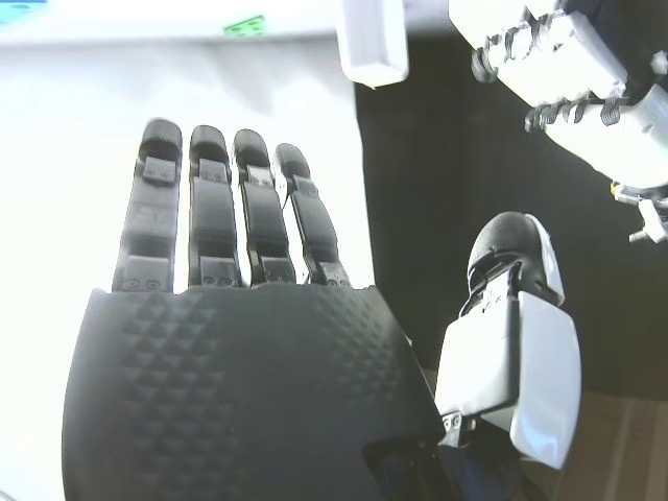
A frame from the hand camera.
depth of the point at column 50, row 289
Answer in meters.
0.379 meters.
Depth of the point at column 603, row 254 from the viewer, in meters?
0.796 meters.
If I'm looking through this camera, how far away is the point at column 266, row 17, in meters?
0.418 meters.
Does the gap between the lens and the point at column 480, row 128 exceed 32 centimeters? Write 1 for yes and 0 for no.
1
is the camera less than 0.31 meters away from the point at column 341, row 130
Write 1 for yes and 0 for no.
0
